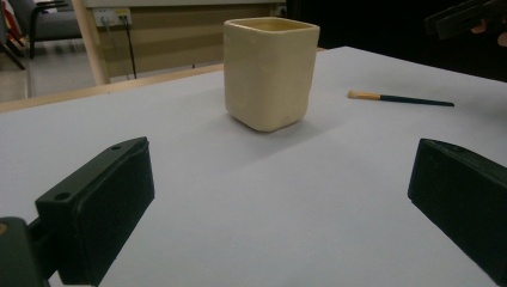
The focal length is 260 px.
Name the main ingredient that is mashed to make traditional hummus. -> Chickpeas
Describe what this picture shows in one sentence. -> A cream-coloured, square-sided cup and a brush with a dark handle sit on a white table in front of a gripper's two dark jaws.
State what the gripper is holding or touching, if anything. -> Nothing
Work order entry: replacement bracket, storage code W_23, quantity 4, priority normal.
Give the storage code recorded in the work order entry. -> W_23
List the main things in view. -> Cup, brush, white table, gripper jaws, chair, wall socket
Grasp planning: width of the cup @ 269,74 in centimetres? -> 9.9cm
